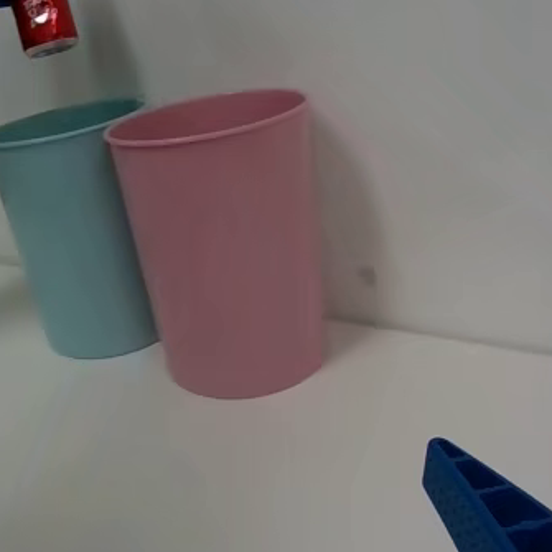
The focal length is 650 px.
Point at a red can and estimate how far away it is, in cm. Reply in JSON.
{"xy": [42, 22], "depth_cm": 51.7}
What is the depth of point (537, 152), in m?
0.461
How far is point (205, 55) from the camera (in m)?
0.598
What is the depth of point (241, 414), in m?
0.523
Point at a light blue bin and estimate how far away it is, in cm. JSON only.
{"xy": [58, 187], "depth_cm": 55.4}
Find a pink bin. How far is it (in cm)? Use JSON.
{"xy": [223, 219], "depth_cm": 46.2}
